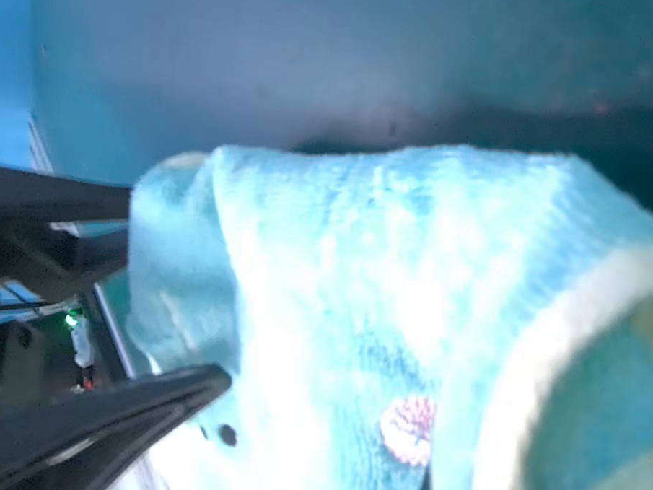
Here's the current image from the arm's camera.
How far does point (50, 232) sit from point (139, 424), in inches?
3.1

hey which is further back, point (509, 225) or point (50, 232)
point (50, 232)

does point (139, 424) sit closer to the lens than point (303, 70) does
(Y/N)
N.

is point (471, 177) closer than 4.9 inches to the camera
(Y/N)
Y.

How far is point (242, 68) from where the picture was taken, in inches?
6.7

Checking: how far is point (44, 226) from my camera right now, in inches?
8.1

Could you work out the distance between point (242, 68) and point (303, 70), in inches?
1.5

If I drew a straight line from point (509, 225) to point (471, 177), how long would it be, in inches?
0.5

